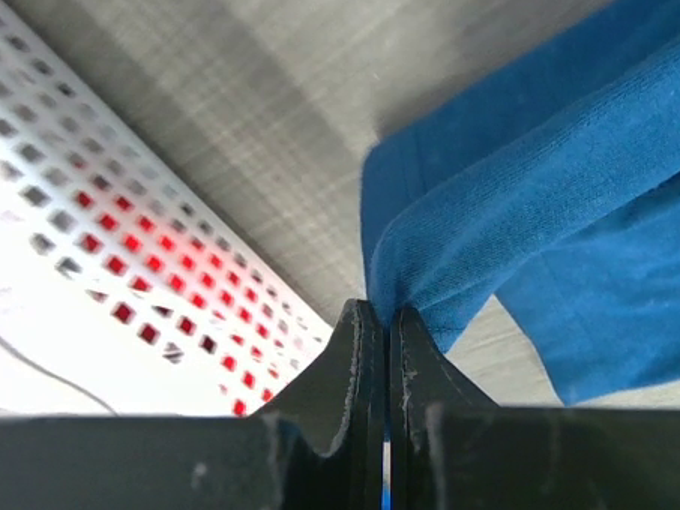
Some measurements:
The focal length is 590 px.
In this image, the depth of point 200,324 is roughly 8.6 in.
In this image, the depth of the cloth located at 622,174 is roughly 5.6 in.
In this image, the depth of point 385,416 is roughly 3.6 in.
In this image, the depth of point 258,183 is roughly 10.4 in.
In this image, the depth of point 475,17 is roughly 7.5 in.
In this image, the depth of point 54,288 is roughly 7.1 in.
